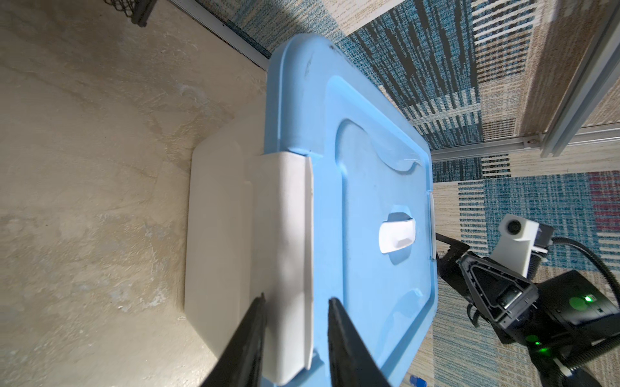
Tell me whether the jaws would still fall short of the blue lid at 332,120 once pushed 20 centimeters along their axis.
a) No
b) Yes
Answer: a
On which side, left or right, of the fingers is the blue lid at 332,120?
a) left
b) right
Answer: b
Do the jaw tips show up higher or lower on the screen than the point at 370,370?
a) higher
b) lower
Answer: a
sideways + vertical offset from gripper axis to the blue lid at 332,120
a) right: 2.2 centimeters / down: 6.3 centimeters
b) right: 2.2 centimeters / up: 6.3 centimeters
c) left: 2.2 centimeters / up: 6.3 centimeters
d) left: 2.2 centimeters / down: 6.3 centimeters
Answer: b
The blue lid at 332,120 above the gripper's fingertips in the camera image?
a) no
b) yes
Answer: b
